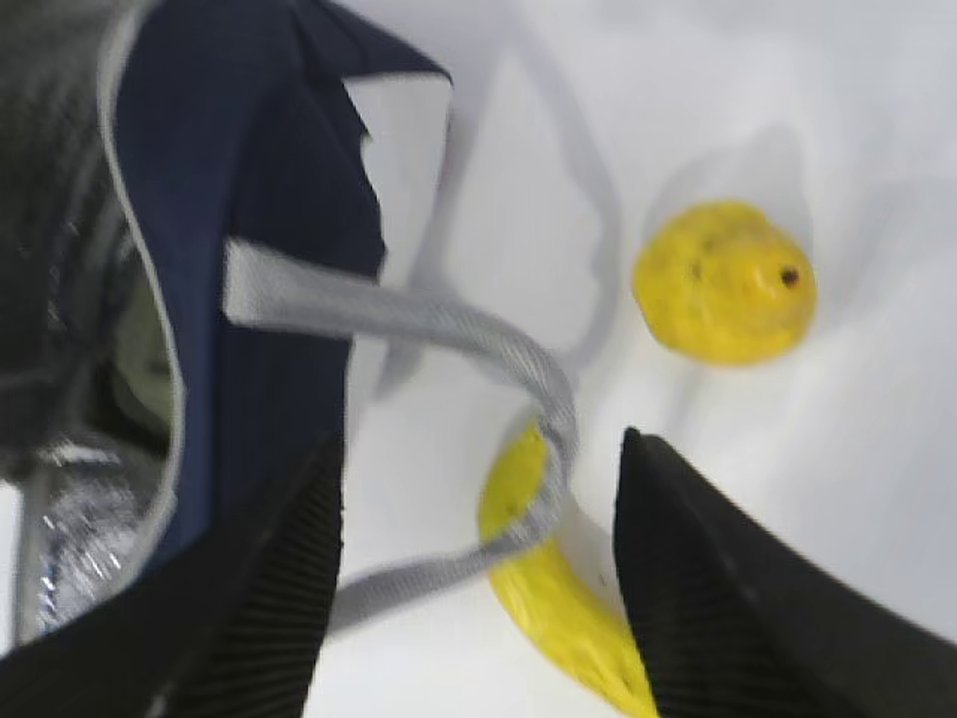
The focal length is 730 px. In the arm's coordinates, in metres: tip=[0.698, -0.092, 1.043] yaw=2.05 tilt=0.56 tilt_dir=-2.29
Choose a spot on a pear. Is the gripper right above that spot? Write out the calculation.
Pear: at (724, 286)
Going straight down, the gripper lands at: (575, 429)
Offset right in the image ~ 0.061 m
Offset up in the image ~ 0.056 m
Image right, in the arm's axes = (cos(yaw), sin(yaw)) = (cos(2.05), sin(2.05)) = (-0.461, 0.887)
Image up, in the arm's axes = (-sin(yaw), cos(yaw)) = (-0.887, -0.461)
Move = offset right * image right + offset up * image up = 0.061 * (-0.461, 0.887) + 0.056 * (-0.887, -0.461) = (-0.078, 0.028) m
Goal = tip + move = (0.698, -0.092) + (-0.078, 0.028) = (0.620, -0.064) m
Length of the move = sqrt((-0.078)**2 + 0.028**2) = 0.083 m
Lined up (within 0.02 m)? 0.083 >= 0.02, so no
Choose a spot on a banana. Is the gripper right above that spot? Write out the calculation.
Banana: at (554, 599)
Going straight down, the gripper lands at: (575, 429)
Offset right in the image ~ -0.007 m
Offset up in the image ~ -0.068 m
Image right, in the arm's axes = (cos(yaw), sin(yaw)) = (cos(2.05), sin(2.05)) = (-0.461, 0.887)
Image up, in the arm's axes = (-sin(yaw), cos(yaw)) = (-0.887, -0.461)
Move = offset right * image right + offset up * image up = -0.007 * (-0.461, 0.887) + (-0.068) * (-0.887, -0.461) = (0.064, 0.025) m
Goal = tip + move = (0.698, -0.092) + (0.064, 0.025) = (0.762, -0.067) m
Length of the move = sqrt(0.064**2 + 0.025**2) = 0.069 m
Lined up (within 0.02 m)? 0.069 >= 0.02, so no
